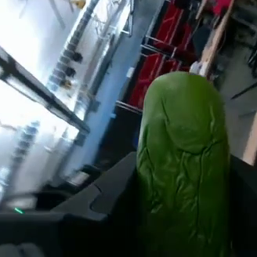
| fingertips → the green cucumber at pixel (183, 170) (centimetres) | 2.9 |
